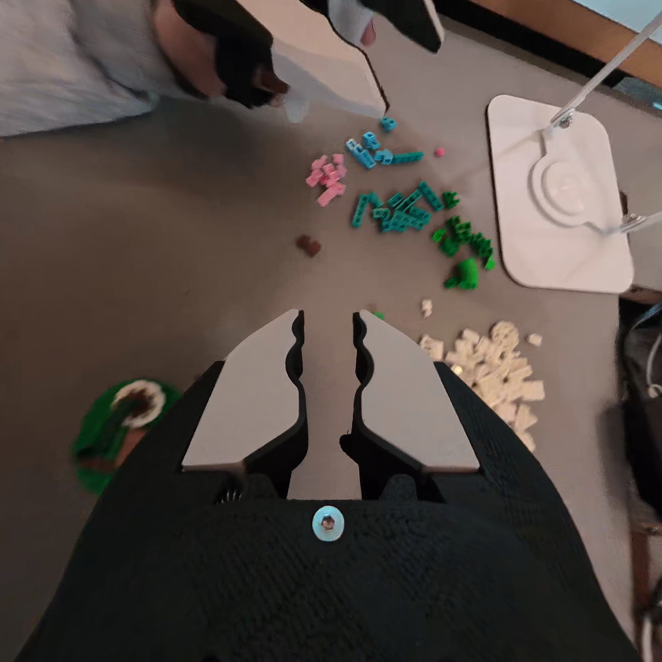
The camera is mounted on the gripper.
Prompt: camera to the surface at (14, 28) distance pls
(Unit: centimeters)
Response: 16.5 centimeters

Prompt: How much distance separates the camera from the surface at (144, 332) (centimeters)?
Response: 20.6 centimeters

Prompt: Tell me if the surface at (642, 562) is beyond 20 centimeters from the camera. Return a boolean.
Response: true

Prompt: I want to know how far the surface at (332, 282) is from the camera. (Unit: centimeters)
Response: 24.2 centimeters

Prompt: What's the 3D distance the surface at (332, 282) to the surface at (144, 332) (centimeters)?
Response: 15.0 centimeters

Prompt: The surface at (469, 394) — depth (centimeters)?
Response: 8.2 centimeters

